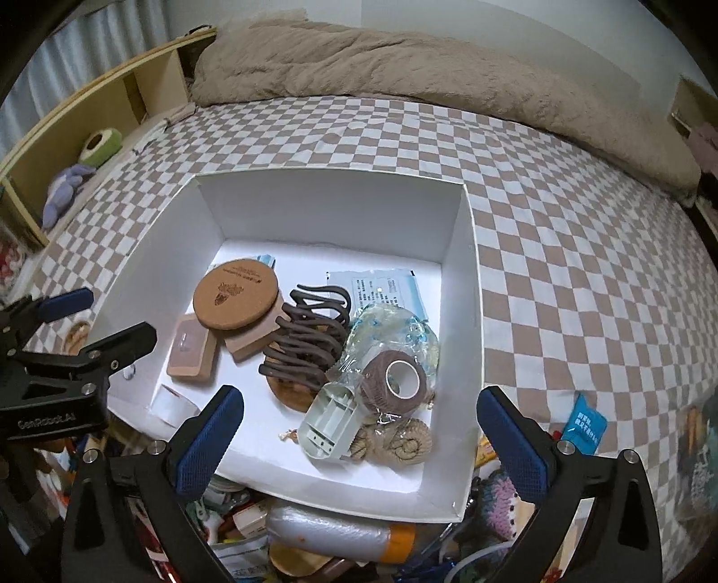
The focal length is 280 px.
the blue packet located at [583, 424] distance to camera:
8.0 in
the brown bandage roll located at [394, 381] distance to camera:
7.7 in
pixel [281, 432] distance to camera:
9.1 in
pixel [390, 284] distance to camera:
11.8 in
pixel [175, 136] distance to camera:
22.1 in
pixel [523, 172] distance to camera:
17.5 in
